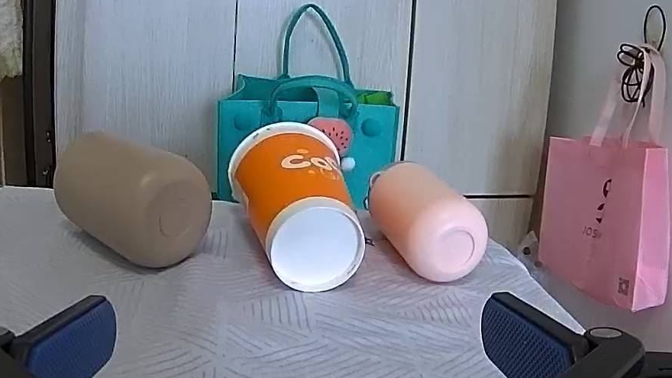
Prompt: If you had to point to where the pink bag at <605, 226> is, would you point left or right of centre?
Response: right

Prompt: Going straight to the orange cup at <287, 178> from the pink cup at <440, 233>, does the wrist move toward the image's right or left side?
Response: left

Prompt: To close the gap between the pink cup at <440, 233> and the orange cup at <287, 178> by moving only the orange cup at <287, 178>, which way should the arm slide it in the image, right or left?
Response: right

